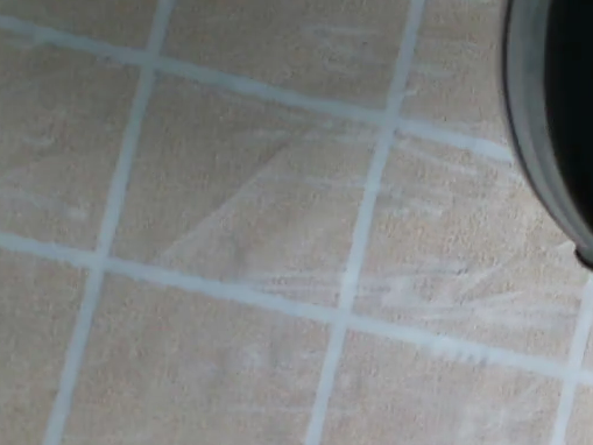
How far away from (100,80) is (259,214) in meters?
0.039

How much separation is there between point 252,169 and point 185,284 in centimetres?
2.5

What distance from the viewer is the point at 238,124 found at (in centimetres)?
20.4

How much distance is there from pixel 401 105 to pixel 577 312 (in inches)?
2.13

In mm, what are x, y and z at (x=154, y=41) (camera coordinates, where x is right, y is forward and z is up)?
(-27, 203, 35)

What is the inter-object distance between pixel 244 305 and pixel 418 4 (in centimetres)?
6.8

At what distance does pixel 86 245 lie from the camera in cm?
20.3

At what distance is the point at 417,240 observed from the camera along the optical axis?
0.206 meters

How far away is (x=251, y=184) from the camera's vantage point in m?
0.204

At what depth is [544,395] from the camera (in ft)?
0.681

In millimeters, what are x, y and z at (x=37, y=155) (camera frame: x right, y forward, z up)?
(-49, 202, 13)

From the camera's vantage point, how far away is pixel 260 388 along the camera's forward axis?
0.673 feet

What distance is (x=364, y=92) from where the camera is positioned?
0.205 metres

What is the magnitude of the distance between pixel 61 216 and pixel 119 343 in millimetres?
26

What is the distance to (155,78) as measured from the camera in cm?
20.3

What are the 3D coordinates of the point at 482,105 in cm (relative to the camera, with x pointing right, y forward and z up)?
(3.7, 20.6, 2.3)

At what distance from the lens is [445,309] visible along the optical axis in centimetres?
20.7

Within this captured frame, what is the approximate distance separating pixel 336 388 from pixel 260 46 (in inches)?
2.68
